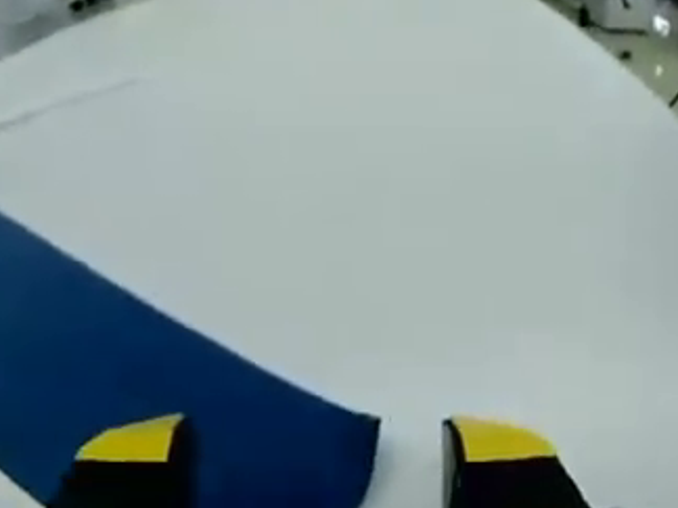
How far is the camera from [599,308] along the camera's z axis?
0.503 feet

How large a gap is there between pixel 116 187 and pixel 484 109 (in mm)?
249

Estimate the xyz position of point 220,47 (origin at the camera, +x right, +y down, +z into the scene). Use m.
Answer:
(-0.129, -0.228, 0.440)

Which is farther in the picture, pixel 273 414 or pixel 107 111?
pixel 107 111

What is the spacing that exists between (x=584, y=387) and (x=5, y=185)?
0.45 m

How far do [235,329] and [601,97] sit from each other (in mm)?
275

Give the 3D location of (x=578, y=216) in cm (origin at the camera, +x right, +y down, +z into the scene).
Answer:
(11.3, -1.6, 18.7)

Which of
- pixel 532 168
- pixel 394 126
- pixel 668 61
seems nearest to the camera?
pixel 532 168

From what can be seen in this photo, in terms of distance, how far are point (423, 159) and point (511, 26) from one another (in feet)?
0.78

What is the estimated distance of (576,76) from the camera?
0.911 ft

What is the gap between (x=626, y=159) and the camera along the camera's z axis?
0.21m

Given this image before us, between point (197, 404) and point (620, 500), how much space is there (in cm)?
15.2

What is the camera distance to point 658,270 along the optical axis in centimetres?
15.7

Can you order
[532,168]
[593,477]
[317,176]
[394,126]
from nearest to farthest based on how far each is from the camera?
1. [593,477]
2. [532,168]
3. [317,176]
4. [394,126]

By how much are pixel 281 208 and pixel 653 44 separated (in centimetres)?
276.5

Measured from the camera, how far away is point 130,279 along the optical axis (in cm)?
20.8

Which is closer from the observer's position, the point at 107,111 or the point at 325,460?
the point at 325,460

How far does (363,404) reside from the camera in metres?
0.15

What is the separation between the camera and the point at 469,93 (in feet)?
0.91

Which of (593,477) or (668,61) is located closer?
(593,477)

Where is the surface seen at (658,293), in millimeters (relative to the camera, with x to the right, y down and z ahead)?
(133, 18, 150)

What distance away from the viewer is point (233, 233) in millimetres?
219

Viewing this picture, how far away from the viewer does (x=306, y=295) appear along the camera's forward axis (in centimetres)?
18.4
